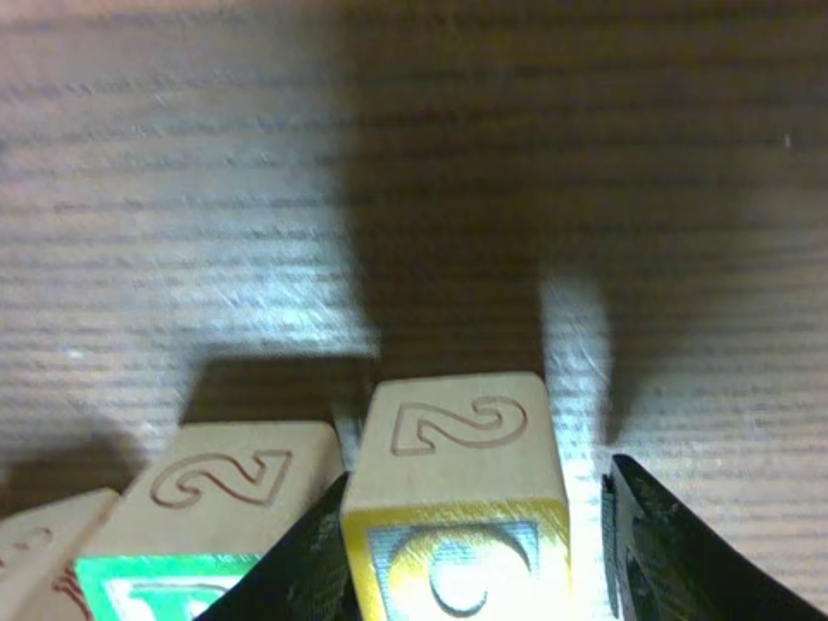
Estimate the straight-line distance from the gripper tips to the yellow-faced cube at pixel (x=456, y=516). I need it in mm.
24 mm
